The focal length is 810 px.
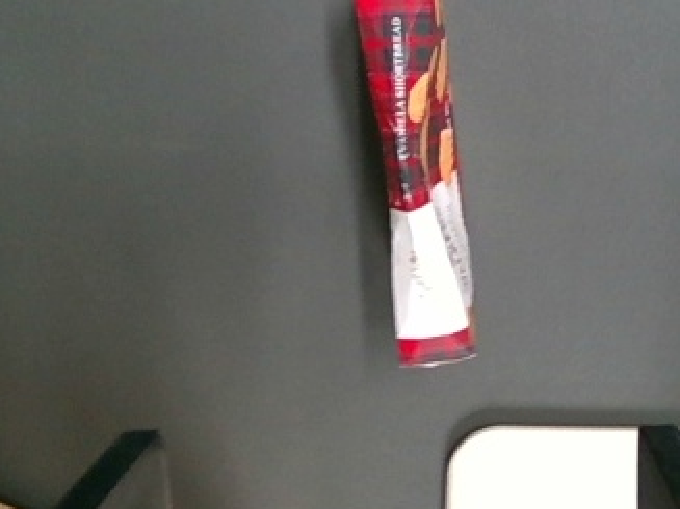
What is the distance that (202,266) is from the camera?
21.80 inches

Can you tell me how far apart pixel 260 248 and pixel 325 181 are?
2.45 inches

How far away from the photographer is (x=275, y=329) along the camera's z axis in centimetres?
56.1

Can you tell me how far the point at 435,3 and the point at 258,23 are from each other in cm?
14.2

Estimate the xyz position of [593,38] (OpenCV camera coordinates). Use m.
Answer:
(0.158, -0.135, 0.480)

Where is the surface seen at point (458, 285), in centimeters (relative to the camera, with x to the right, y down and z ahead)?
(6.5, 1.7, 44.2)

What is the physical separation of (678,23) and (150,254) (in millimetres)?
373

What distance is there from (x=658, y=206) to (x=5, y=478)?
0.488 metres

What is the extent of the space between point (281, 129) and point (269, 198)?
46mm

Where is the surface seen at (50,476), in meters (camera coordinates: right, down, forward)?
(-0.198, 0.153, 0.612)

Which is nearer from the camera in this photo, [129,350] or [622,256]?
[622,256]

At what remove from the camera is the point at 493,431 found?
0.562 m

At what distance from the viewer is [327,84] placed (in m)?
0.509

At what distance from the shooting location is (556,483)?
0.570 m

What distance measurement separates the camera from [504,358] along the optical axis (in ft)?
1.801

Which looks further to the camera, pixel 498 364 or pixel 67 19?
pixel 498 364

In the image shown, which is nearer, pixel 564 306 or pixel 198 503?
pixel 564 306

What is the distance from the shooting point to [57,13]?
20.31 inches

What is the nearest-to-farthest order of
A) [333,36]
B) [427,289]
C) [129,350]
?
[427,289]
[333,36]
[129,350]

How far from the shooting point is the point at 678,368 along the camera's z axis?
0.537 m

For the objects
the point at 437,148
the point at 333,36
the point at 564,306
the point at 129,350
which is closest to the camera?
the point at 437,148

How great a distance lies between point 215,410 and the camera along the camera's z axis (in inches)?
22.97

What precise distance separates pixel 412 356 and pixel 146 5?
27.1cm
